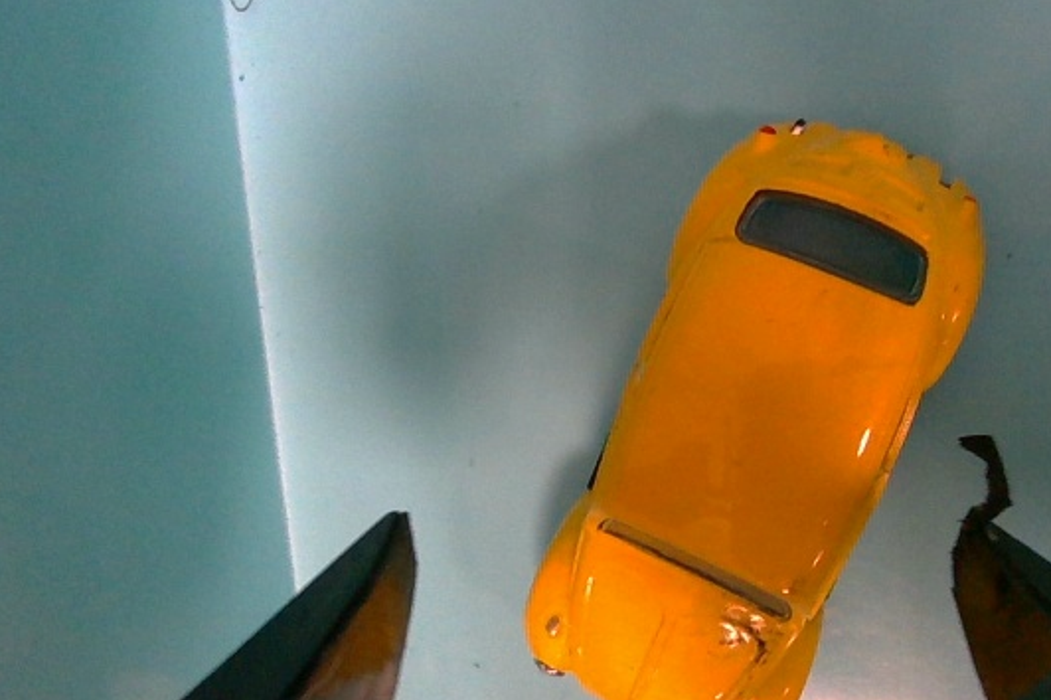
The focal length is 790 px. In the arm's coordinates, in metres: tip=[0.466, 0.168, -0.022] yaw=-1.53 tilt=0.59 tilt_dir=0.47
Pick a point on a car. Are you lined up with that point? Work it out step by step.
Car: at (826, 262)
Where the gripper would land: (665, 517)
Offset right in the picture ≈ 0.019 m
Offset up in the picture ≈ 0.033 m
Picture right, in the arm's axes = (cos(yaw), sin(yaw)) = (cos(-1.53), sin(-1.53)) = (0.041, -0.999)
Picture up, in the arm's axes = (-sin(yaw), cos(yaw)) = (0.999, 0.041)
Move = offset right × picture right + offset up × picture up = 0.019 × (0.041, -0.999) + 0.033 × (0.999, 0.041) = (0.034, -0.018) m
New position = tip + move = (0.466, 0.168) + (0.034, -0.018) = (0.500, 0.150) m
Length of the move = √(0.034² + (-0.018)²) = 0.038 m
Lined up (within 0.02 m)? 0.038 ≥ 0.02, so no
